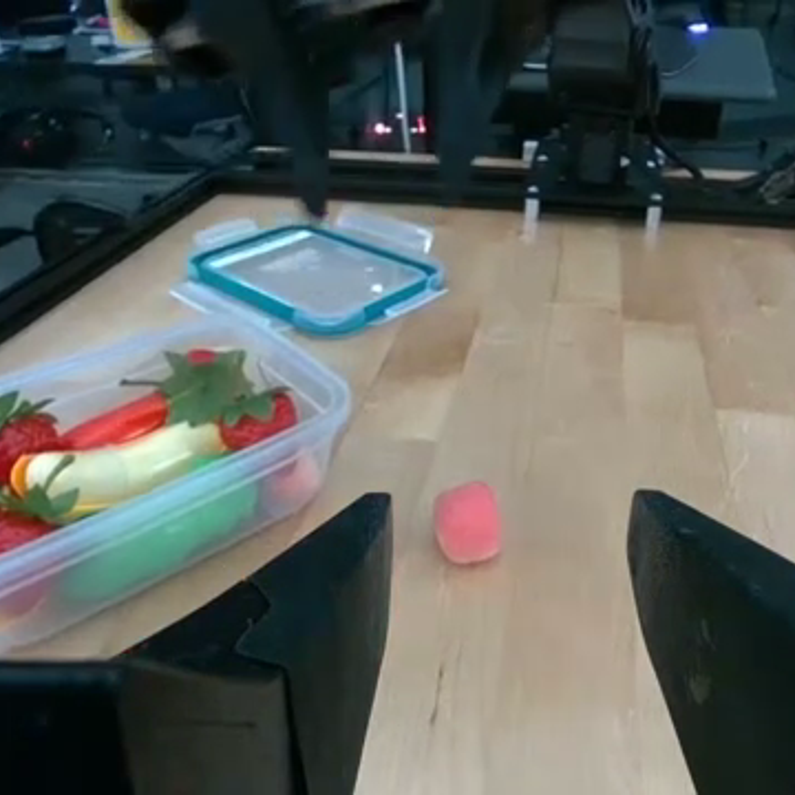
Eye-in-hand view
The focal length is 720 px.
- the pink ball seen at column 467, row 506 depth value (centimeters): 28.3
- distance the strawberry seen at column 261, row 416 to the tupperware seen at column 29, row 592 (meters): 0.104
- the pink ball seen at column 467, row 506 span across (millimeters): 25
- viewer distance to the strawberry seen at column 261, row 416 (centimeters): 29.3
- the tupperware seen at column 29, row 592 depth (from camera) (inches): 9.1
